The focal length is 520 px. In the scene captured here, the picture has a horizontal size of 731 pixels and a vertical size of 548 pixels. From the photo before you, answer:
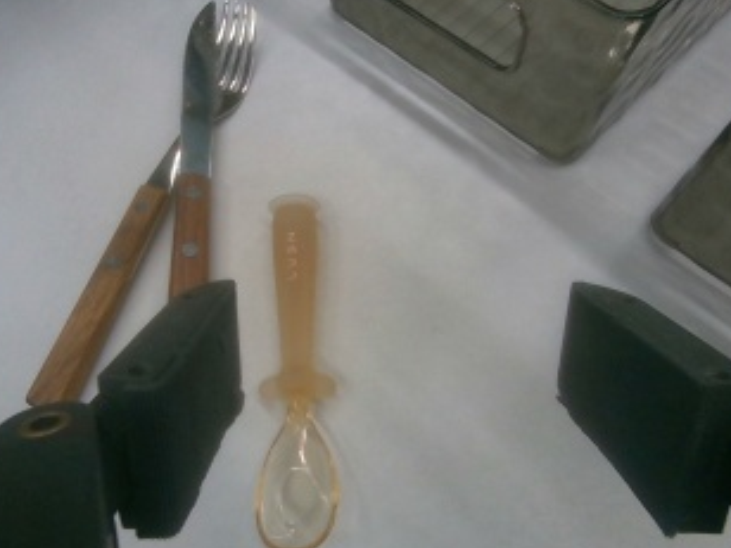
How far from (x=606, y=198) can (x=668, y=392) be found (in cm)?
15.8

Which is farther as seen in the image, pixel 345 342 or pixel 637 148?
pixel 637 148

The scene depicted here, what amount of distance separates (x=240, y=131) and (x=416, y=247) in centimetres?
10.1

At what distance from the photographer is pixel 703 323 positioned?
190 millimetres

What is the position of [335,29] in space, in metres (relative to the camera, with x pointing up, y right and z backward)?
(0.124, -0.015, -0.261)

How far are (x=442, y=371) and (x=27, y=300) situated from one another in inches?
6.91

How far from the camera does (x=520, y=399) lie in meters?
0.18

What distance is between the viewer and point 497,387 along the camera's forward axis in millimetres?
187

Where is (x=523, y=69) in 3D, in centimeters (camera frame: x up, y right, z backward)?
(7.6, 5.8, -19.3)

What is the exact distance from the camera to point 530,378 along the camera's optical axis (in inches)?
7.38

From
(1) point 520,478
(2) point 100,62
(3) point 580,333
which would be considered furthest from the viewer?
(2) point 100,62

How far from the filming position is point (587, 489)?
0.564 feet

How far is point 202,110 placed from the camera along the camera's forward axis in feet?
0.77

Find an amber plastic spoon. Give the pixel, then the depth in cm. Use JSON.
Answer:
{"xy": [295, 385], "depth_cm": 18.1}

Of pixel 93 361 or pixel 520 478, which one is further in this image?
pixel 93 361

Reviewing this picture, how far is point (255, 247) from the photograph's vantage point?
0.709 ft

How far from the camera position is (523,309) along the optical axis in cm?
19.7

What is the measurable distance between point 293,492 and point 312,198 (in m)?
0.12
